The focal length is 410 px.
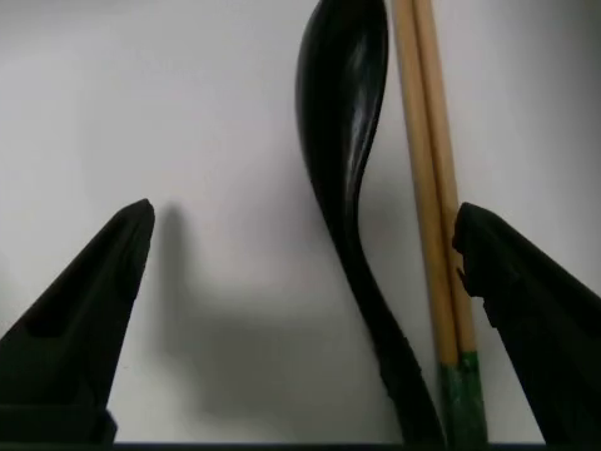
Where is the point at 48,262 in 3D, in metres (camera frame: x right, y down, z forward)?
(-0.090, 0.013, 0.141)

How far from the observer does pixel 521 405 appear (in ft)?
0.474

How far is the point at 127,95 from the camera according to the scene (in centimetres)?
13.7

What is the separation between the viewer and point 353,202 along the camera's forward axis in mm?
133

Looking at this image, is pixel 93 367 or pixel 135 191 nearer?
pixel 93 367

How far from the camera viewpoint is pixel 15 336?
0.231ft

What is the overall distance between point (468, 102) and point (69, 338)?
0.135m

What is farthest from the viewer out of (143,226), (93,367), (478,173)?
(478,173)

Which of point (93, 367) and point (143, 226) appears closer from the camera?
point (93, 367)

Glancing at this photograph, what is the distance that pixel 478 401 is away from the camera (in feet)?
0.466

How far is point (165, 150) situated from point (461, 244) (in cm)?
10.0

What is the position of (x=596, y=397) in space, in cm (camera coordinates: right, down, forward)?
(4.8, 2.8, 6.8)

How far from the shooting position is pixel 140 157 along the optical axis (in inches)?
5.49

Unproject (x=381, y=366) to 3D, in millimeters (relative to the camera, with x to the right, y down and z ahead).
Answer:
(28, 49, 143)

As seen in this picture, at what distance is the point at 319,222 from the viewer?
0.142 meters

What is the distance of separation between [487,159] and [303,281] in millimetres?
75

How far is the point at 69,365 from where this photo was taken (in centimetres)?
6.8

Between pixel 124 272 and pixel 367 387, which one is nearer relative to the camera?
pixel 124 272

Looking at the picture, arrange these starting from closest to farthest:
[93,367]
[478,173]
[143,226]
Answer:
[93,367]
[143,226]
[478,173]

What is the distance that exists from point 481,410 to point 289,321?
0.072m

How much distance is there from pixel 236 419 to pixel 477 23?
0.161 m

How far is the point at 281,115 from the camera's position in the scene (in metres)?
0.139

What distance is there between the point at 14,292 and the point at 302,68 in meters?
0.129
